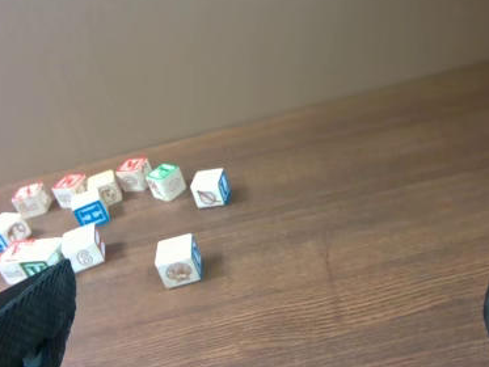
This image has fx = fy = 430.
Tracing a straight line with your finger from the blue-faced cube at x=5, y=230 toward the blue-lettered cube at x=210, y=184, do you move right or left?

right

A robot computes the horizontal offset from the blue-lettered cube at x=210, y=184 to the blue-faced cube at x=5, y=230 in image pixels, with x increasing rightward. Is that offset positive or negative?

negative

